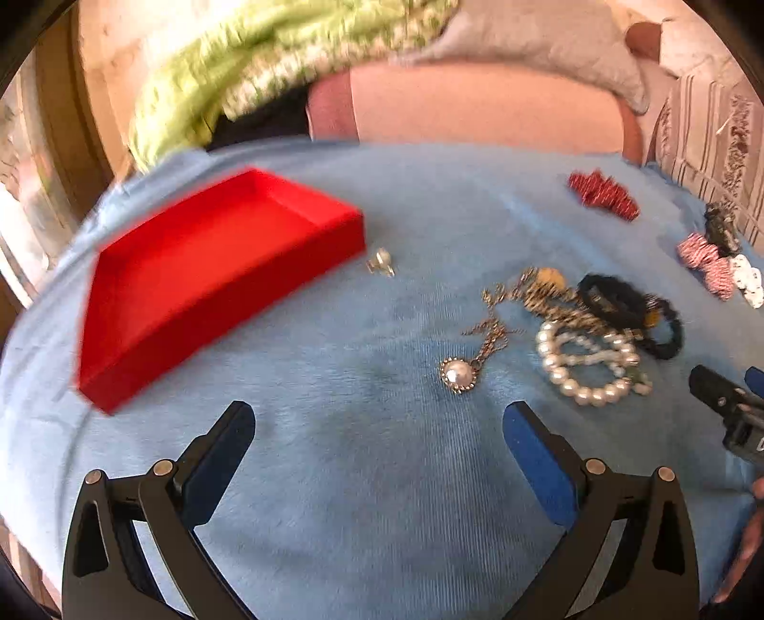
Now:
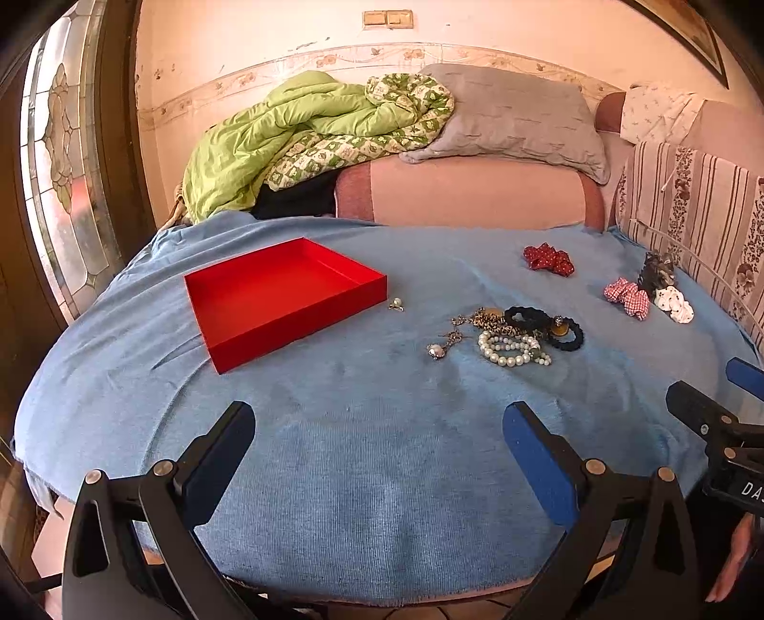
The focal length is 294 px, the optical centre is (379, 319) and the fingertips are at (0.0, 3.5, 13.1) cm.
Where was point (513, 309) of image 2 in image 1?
[588, 279]
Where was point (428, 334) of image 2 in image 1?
[440, 329]
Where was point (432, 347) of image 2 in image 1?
[451, 364]
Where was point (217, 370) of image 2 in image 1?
[105, 411]
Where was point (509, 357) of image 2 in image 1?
[595, 388]
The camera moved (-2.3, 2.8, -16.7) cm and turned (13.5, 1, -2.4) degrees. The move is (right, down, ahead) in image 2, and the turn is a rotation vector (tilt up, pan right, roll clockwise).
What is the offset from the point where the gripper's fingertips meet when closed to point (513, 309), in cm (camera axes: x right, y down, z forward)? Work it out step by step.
Match in image 1: (588, 279)
Lens distortion: too large to triangulate
Estimated depth ≈ 32.7 cm
Right of the camera ≈ 16.1 cm
Down from the camera ≈ -1.2 cm
Offset = (right, down, depth) - fingertips = (16.1, -1.2, 32.7) - (0.0, 3.5, 13.1) = (16.1, -4.7, 19.6) cm
Would closing now pinch that exact spot? no
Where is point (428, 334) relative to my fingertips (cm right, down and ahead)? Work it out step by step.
Match in image 1: (440, 329)
Lens distortion: small
Corrected for the turn = (440, 329) rotated by (-13.5, -1, 2.4) degrees = (435, 403)
Shift in y = 403 - 334 = 69 px
Pixels from centre = 403 - 319 = 84 px
Depth = (focal length * move down - pixels from centre * move ahead) / shift = (294 * 2.8 - 84 * (-16.7)) / 69 = (823.2 - (-1402.8)) / 69 = 2226 / 69 = 32.3 cm
Right of the camera = (x - centre x) * depth / focal length = (428 - 379) * 32.3 / 294 = 5.4 cm
Down from the camera = (y - centre y) * depth / focal length = (334 - 319) * 32.3 / 294 = 1.6 cm
Offset = (right, down, depth) - fingertips = (5.4, 1.6, 32.3) - (0.0, 3.5, 13.1) = (5.4, -1.9, 19.2) cm
Would closing now pinch that exact spot? no
